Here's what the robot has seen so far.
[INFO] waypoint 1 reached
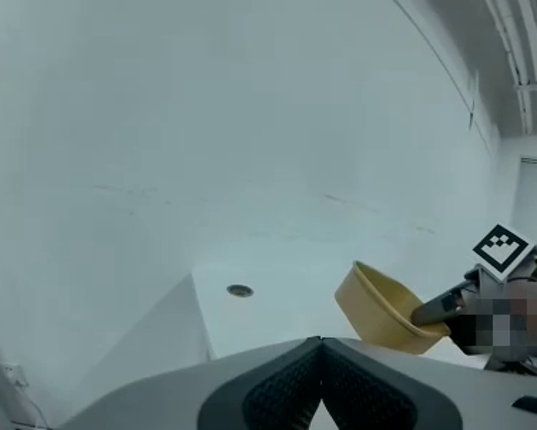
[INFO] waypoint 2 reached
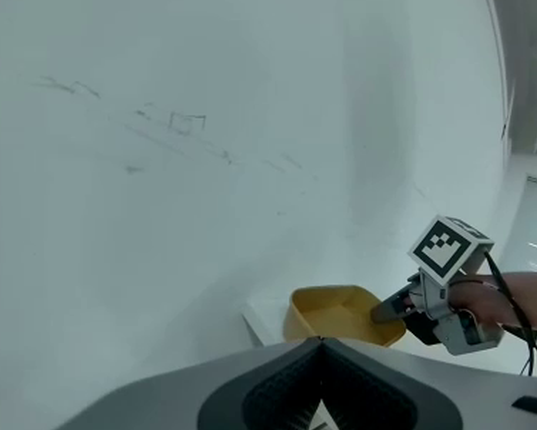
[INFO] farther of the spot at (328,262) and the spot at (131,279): the spot at (328,262)
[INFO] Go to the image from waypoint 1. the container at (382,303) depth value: 179 millimeters
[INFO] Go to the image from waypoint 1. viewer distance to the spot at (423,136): 1017 millimeters
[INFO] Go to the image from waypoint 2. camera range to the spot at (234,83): 218 millimeters
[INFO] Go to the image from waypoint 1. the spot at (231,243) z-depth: 656 millimeters
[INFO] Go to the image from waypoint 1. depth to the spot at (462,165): 1301 millimeters
